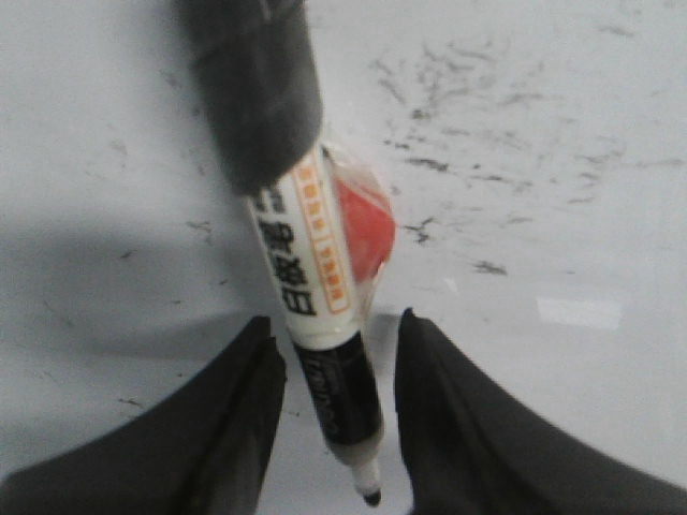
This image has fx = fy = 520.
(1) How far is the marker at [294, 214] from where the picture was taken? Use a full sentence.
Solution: Seen from the camera, the marker at [294, 214] lies at a depth of 8.7 centimeters.
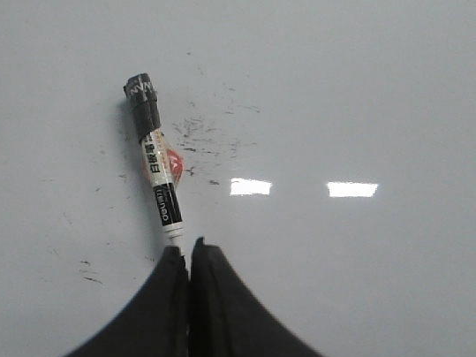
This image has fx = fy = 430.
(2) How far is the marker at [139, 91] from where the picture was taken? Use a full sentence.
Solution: Seen from the camera, the marker at [139, 91] lies at a depth of 30.1 centimeters.
